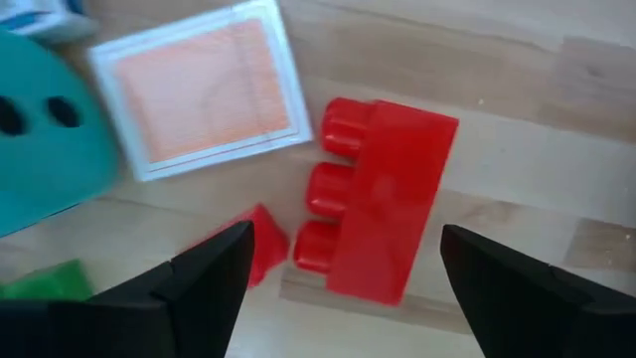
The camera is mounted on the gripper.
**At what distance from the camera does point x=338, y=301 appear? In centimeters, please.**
Depth: 19.6 centimeters.

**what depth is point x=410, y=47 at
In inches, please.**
About 6.2 inches.

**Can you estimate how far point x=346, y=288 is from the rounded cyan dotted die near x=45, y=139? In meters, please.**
Estimated: 0.147 meters.

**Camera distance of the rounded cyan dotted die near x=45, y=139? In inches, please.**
I'd say 5.2 inches.

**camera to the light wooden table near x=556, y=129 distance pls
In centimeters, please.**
The depth is 16.5 centimeters.

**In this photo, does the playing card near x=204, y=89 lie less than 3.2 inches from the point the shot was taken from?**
Nope

